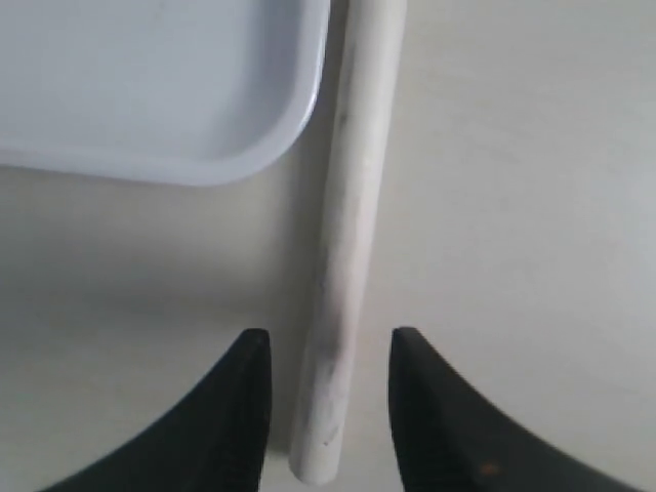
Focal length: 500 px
**Question:** tcp to the white tray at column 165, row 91 along the approach axis, how far
In inches, please. Format: JSON
**Answer:** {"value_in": 1.4}

**Question:** Work out how much the end effector should move sideways and vertically to point at the white tray. In inches, please. Format: JSON Count right and up as positive.
**Answer:** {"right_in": -1.7, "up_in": 2.4}

